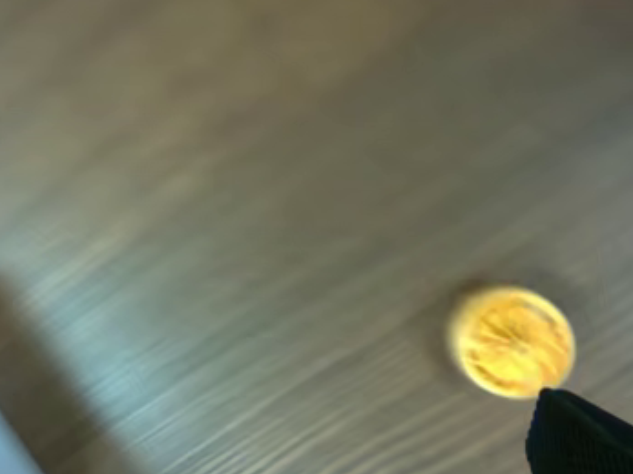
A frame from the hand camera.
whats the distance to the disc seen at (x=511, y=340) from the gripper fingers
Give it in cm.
22.6

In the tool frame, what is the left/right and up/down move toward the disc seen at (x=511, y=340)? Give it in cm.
right: 12.7 / down: 10.6

